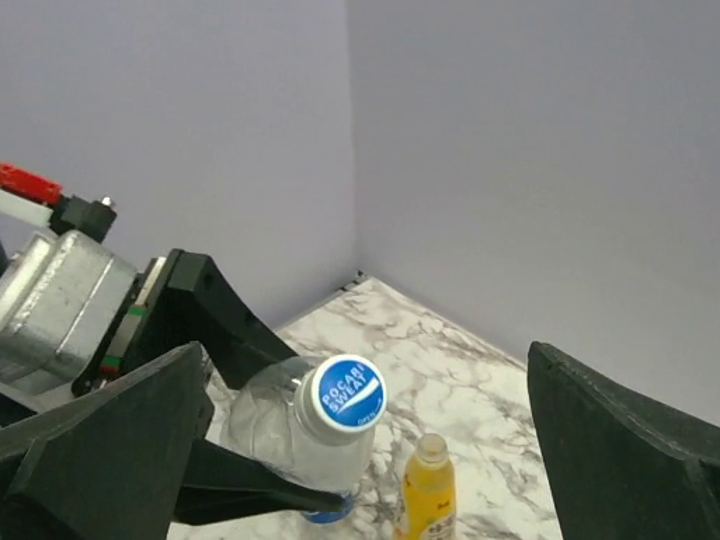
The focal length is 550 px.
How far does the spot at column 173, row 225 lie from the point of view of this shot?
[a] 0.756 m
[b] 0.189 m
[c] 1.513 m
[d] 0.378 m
[a] 0.756 m
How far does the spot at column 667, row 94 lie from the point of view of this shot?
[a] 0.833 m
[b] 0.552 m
[b] 0.552 m
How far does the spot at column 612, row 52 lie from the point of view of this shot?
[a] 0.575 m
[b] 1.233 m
[a] 0.575 m
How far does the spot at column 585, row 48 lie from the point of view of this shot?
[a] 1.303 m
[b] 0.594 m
[b] 0.594 m
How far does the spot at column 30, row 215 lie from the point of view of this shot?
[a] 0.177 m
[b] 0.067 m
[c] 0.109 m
[a] 0.177 m
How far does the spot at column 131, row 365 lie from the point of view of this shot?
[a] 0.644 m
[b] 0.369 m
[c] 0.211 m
[c] 0.211 m
